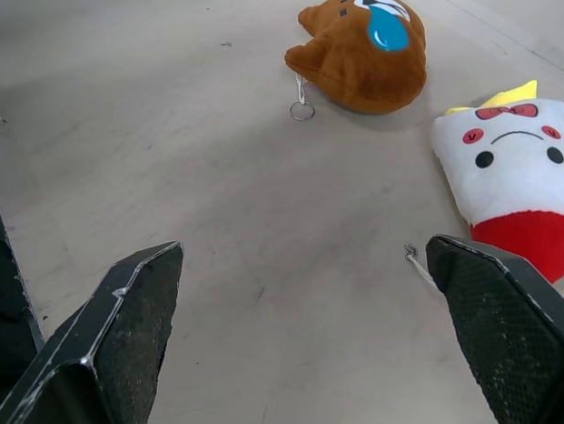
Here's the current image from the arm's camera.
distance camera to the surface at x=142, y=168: 20 centimetres
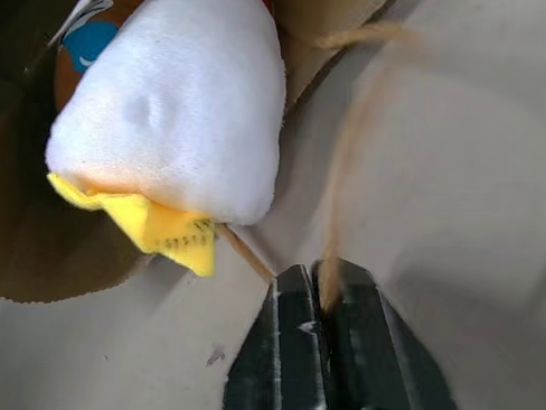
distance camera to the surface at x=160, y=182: 12 centimetres
